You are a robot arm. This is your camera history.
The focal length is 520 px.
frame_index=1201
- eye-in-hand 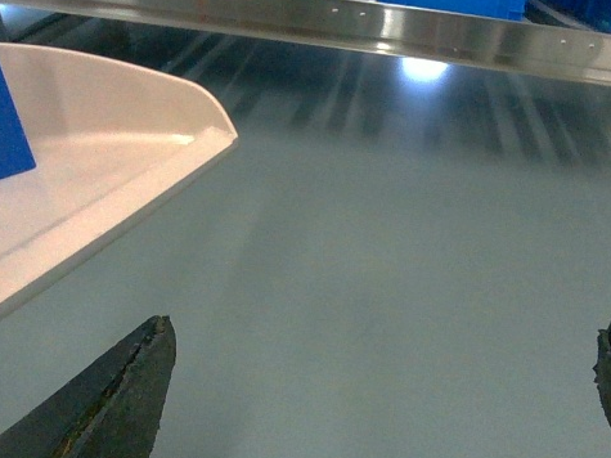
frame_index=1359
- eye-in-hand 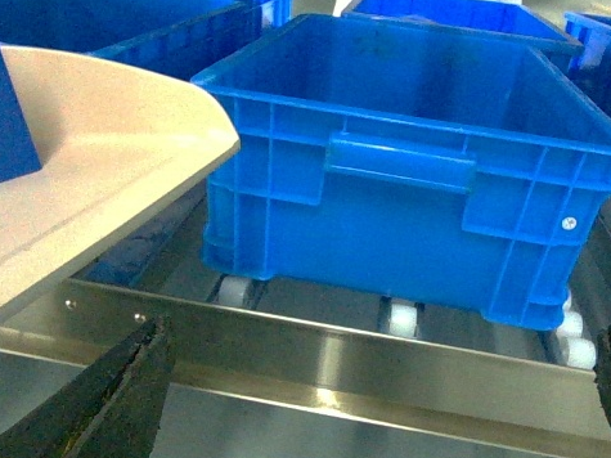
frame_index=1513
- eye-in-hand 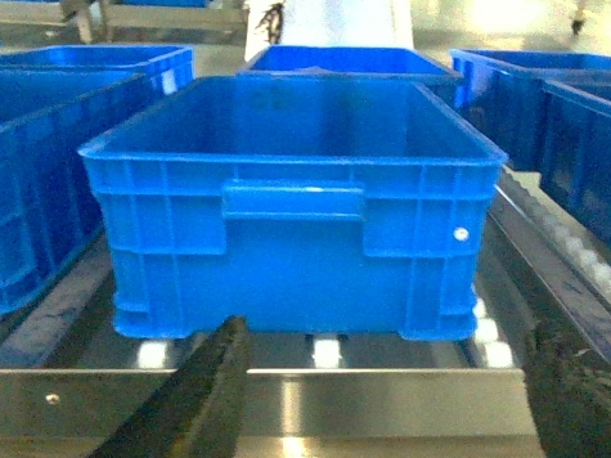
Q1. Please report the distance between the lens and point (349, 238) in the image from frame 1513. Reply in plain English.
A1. Point (349, 238) in the image from frame 1513 is at a depth of 40.0 cm.

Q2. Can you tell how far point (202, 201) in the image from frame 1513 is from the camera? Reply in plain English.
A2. The estimated depth of point (202, 201) in the image from frame 1513 from the camera is 38.8 cm.

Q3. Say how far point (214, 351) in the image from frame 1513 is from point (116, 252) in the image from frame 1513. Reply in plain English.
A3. Between point (214, 351) in the image from frame 1513 and point (116, 252) in the image from frame 1513, the distance is 35.5 cm.

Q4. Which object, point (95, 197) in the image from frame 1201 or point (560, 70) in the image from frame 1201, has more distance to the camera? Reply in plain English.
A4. Of the two, point (95, 197) in the image from frame 1201 and point (560, 70) in the image from frame 1201, the farther is point (560, 70) in the image from frame 1201.

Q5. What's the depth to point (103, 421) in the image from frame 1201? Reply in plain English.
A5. From where the picture was taken, point (103, 421) in the image from frame 1201 is about 7.5 cm away.

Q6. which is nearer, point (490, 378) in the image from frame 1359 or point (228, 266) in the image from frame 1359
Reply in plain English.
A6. Weighing point (490, 378) in the image from frame 1359 against point (228, 266) in the image from frame 1359 for camera distance, the nearer is point (490, 378) in the image from frame 1359.

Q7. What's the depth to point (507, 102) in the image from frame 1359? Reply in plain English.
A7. Measured from the camera, point (507, 102) in the image from frame 1359 is 71.3 cm away.

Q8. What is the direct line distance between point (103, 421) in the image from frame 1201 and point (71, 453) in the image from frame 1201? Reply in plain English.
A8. From point (103, 421) in the image from frame 1201 to point (71, 453) in the image from frame 1201 it is 0.7 cm.

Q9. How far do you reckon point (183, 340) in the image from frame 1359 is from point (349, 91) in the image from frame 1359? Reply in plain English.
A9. The actual distance between point (183, 340) in the image from frame 1359 and point (349, 91) in the image from frame 1359 is close to 48.6 cm.

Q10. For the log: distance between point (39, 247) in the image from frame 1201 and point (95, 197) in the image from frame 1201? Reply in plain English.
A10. The estimated distance from point (95, 197) in the image from frame 1201 to point (39, 247) in the image from frame 1201 is 5.8 cm.

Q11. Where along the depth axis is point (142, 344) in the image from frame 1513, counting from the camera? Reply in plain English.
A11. Point (142, 344) in the image from frame 1513 is at a depth of 44.7 cm.

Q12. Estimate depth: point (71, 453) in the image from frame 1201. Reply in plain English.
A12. Looking through the camera, point (71, 453) in the image from frame 1201 is about 6.8 cm away.

